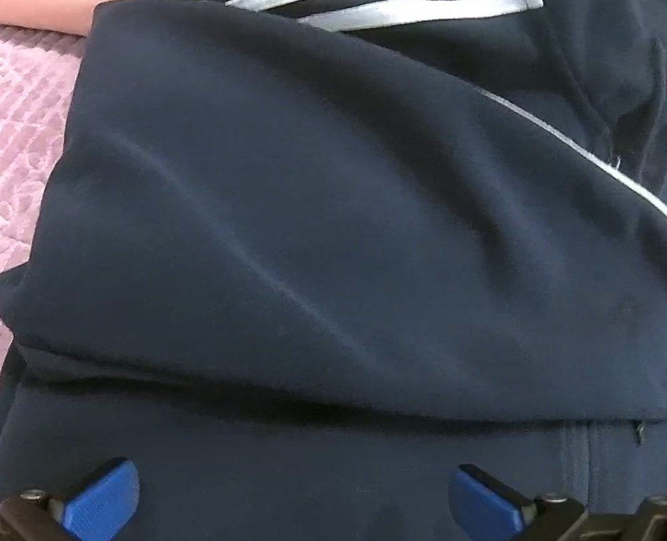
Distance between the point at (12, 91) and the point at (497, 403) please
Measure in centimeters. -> About 28.7 centimeters apart.
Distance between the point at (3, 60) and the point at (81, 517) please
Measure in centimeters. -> About 26.4 centimeters apart.
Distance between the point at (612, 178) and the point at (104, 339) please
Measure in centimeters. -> About 24.6 centimeters apart.
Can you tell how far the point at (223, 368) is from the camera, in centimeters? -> Roughly 14.6 centimeters.
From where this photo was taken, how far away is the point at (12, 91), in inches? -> Close to 8.3 inches.
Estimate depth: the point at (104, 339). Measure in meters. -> Roughly 0.132 meters from the viewpoint.
